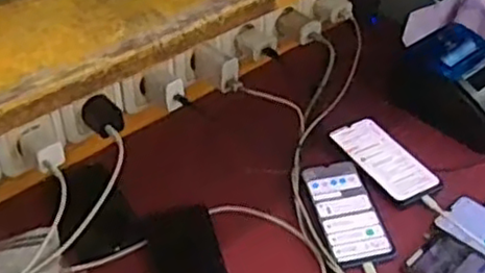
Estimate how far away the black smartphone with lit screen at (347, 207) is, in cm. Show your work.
Opposite edges: (320, 165), (362, 264)
Physical size: about 13.3 cm
Size in the image = sqrt((362 - 320)^2 + (264 - 165)^2) = 108 px
Focal length: about 700 px
Depth = focal length * physical size / size in the image = 700 * 13.3 / 108 = 86.2 cm
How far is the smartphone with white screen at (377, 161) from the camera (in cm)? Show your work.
Opposite edges: (344, 125), (424, 195)
Physical size: about 14.2 cm
Size in the image = sqrt((424 - 344)^2 + (195 - 125)^2) = 106 px
Depth = focal length * physical size / size in the image = 700 * 14.2 / 106 = 93.8 cm
